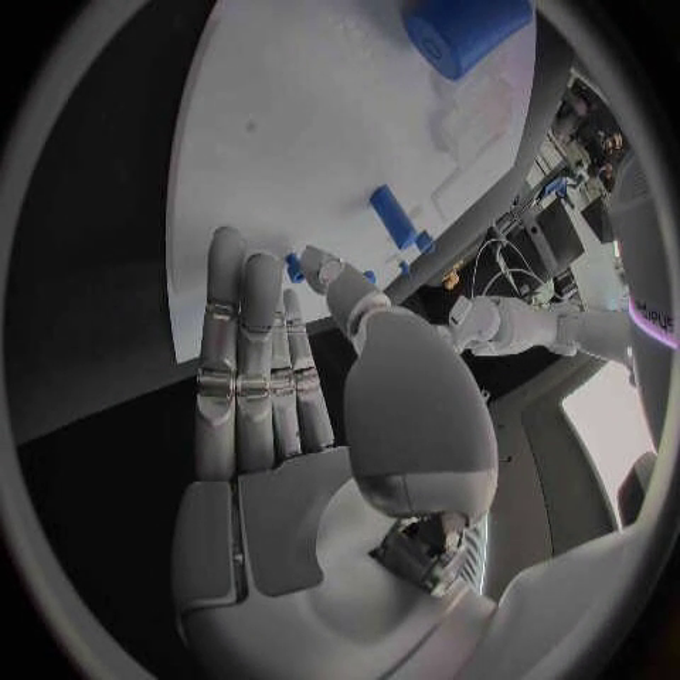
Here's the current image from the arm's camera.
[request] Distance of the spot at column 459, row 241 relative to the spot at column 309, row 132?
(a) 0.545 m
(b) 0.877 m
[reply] a
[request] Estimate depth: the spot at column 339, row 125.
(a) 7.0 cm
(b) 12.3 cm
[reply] a
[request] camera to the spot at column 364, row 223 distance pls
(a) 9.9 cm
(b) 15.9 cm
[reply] b
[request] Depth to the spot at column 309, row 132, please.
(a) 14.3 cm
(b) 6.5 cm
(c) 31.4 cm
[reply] b
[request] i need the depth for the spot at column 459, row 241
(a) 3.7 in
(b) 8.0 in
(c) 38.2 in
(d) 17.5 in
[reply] d
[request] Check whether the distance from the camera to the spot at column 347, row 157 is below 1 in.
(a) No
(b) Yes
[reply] a
